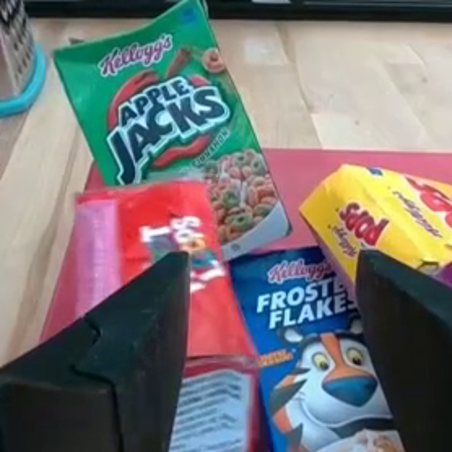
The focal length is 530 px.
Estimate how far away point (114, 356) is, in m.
0.063
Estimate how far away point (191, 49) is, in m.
0.239
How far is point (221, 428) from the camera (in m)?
0.132
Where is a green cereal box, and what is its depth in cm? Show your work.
Position in the image: (147, 82)
Edges: (101, 170), (245, 114)
Span in the image = √((245 − 101)² + (170 − 114)²) = 155 px
Actual span ≈ 7.0 cm
Depth = focal length × actual span / span in the image = 530 × 7.0 / 155 = 23.9 cm
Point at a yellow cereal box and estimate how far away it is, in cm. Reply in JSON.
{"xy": [400, 213], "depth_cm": 21.8}
